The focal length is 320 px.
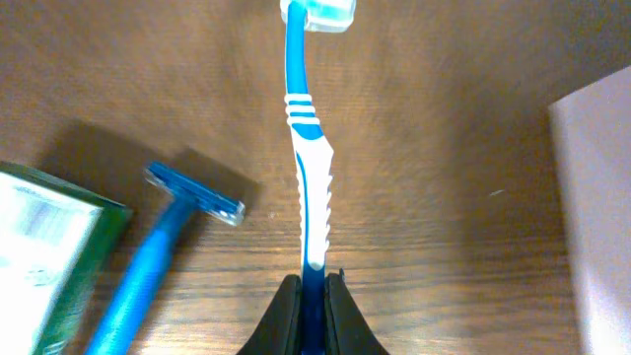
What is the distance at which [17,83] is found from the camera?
14.8 cm

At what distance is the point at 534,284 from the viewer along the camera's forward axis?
13.3cm

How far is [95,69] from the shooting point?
0.484 feet

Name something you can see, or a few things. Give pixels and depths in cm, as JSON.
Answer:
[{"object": "blue razor", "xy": [148, 257], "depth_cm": 11.9}, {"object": "small green packet", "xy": [44, 246], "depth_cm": 10.9}]

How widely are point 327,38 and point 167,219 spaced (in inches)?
4.12

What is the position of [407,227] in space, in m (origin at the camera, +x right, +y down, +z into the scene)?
(0.039, 0.021, 0.137)

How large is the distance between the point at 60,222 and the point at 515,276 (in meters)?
0.18

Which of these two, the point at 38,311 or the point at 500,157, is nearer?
the point at 38,311

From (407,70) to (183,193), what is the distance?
11.1 centimetres

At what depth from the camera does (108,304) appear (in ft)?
0.44

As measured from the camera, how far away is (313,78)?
14.5cm

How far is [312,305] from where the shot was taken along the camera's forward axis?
0.08 m

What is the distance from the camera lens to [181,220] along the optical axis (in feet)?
0.41

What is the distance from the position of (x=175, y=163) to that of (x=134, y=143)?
0.83 inches

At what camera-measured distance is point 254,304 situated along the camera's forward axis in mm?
134

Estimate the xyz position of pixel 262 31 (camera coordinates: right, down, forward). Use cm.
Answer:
(-2.5, -6.8, 14.9)

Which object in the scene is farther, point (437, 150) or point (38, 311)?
point (437, 150)
